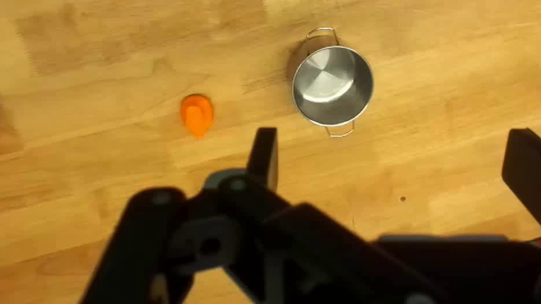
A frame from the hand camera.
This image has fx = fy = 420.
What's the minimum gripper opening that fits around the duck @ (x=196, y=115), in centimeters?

About 4.0 cm

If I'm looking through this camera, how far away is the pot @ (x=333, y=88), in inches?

About 21.3 in

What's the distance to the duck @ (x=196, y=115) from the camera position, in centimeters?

About 49.4 cm

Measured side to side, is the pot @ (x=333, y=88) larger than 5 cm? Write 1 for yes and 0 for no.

1

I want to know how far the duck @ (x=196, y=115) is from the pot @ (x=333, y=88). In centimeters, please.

About 17.2 cm

